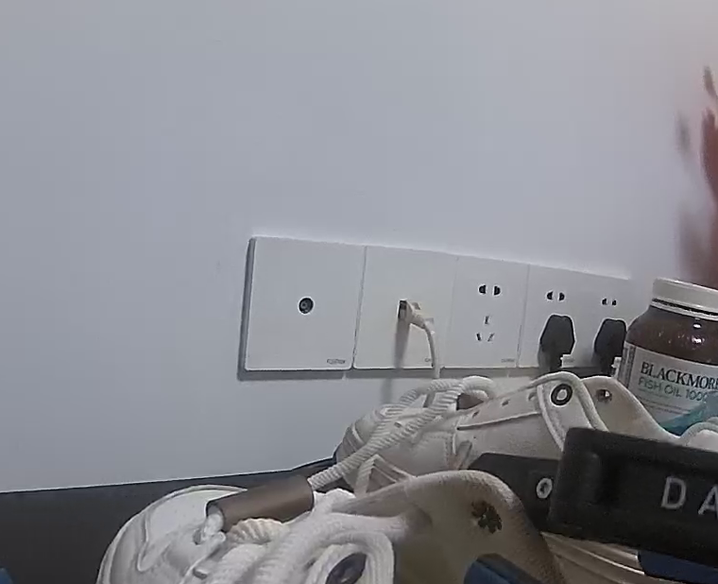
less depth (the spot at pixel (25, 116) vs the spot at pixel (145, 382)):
spot at pixel (25, 116)
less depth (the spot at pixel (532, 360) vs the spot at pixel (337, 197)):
spot at pixel (337, 197)
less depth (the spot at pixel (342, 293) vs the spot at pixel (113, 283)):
spot at pixel (113, 283)
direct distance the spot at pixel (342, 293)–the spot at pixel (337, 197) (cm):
7
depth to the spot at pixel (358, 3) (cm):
51
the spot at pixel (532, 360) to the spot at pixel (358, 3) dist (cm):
35
